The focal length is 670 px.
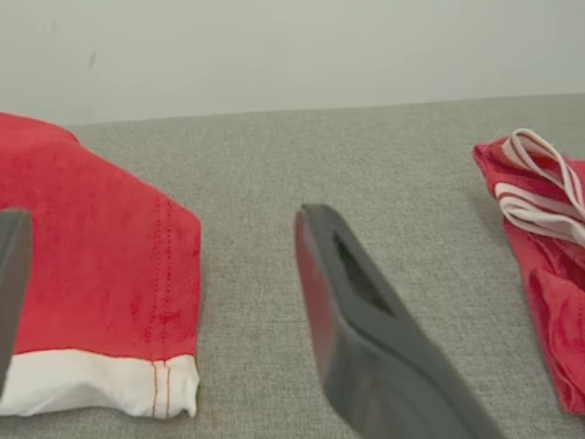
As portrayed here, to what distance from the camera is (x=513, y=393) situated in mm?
249

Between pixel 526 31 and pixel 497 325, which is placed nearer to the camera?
pixel 497 325

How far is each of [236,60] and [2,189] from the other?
0.426 m

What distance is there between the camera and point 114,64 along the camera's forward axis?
640 millimetres

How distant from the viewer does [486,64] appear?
673 millimetres

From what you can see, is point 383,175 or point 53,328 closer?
point 53,328

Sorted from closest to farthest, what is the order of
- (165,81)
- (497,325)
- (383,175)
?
(497,325) → (383,175) → (165,81)

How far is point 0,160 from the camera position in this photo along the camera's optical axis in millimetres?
260

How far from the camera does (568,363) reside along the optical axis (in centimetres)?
24.5

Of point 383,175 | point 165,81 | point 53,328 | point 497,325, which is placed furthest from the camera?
point 165,81

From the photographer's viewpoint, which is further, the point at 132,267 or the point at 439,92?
the point at 439,92

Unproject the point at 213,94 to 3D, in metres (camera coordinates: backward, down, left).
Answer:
(-0.664, -0.128, 0.080)

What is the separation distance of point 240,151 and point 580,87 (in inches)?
16.76

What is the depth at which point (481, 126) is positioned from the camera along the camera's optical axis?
0.458 m

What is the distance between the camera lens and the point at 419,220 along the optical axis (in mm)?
340

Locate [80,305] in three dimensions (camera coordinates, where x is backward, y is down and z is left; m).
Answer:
(-0.253, 0.034, 0.084)

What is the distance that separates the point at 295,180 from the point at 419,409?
0.301 metres

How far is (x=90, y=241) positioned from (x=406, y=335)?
201mm

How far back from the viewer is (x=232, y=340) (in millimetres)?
265

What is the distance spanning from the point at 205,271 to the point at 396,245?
0.090 m

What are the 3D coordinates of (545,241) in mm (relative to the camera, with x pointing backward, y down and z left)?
(-310, 10, -110)

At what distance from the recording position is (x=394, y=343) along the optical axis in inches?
3.33

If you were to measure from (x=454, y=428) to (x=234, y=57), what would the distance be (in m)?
0.607
